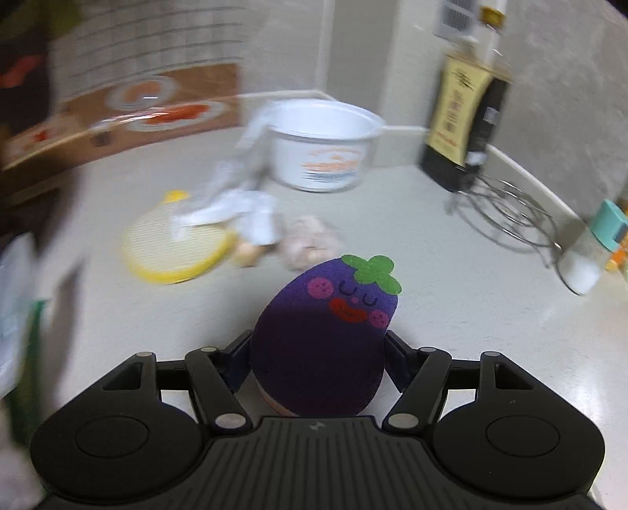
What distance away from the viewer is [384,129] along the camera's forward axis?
35.6cm

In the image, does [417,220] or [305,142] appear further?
[417,220]

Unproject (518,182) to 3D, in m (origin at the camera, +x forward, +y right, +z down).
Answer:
(0.346, 0.298, -0.129)

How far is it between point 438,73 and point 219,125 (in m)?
0.358

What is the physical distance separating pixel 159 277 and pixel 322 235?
14.0cm

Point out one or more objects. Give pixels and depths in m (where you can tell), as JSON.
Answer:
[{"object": "crumpled white wrapper", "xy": [240, 204], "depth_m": 0.222}, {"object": "wire whisk", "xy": [510, 215]}, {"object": "white paper cup", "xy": [322, 145], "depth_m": 0.269}, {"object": "purple eggplant-shaped sponge", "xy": [326, 337], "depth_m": 0.120}, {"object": "dark sauce bottle", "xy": [463, 117], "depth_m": 0.296}]

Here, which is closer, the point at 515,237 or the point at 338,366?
the point at 338,366

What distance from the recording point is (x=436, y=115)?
33.6 cm

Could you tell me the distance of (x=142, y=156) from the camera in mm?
375

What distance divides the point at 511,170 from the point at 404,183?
7.06 inches

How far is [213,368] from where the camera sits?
0.080m

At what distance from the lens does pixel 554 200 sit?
30.1cm

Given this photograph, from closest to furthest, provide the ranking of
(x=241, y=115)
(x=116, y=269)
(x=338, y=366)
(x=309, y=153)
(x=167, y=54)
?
(x=338, y=366) → (x=116, y=269) → (x=309, y=153) → (x=167, y=54) → (x=241, y=115)

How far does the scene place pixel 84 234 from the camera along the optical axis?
0.830ft

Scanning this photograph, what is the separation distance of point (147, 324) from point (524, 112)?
0.524m

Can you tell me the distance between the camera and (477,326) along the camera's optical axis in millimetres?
221

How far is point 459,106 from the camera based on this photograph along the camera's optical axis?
29.4cm

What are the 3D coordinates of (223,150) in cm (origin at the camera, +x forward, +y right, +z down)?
(39.3, -13.9, -17.6)
